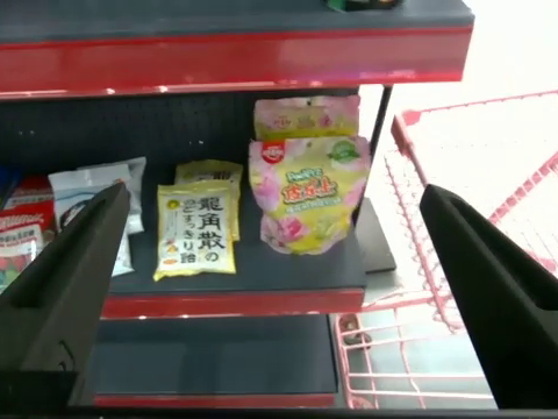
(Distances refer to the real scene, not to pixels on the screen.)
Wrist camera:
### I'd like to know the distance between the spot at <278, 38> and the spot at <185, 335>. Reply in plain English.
Close to 82.5 centimeters.

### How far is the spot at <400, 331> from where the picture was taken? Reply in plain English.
The depth is 116.8 centimeters.

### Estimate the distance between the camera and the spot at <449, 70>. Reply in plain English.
Close to 29.4 centimeters.

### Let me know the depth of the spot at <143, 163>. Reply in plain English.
It's roughly 72.2 centimeters from the lens.

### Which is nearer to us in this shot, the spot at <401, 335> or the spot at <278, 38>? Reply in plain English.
The spot at <278, 38> is closer to the camera.

